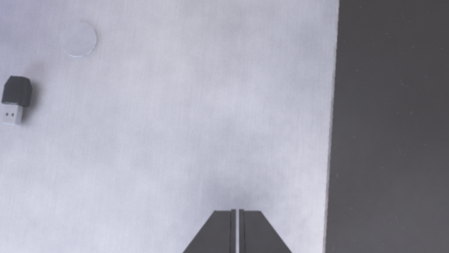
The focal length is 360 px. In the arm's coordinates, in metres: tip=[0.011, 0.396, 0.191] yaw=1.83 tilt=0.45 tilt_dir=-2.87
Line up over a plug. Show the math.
Plug: pixel (15, 99)
Spot straight below the gripper: (238, 197)
Gap right in the picture ≈ -0.133 m
Gap up in the picture ≈ 0.058 m
Picture right, in the arm's axes = (cos(yaw), sin(yaw)) = (cos(1.83), sin(1.83)) = (-0.256, 0.967)
Picture up, in the arm's axes = (-sin(yaw), cos(yaw)) = (-0.967, -0.256)
Move = gap right × picture right + gap up × picture up = -0.133 × (-0.256, 0.967) + 0.058 × (-0.967, -0.256) = (-0.022, -0.143) m
Goal = tip + move = (0.011, 0.396) + (-0.022, -0.143) = (-0.011, 0.253) m
Length of the move = √((-0.022)² + (-0.143)²) = 0.145 m
Lined up already (within 0.02 m)? 0.145 ≥ 0.02, so no
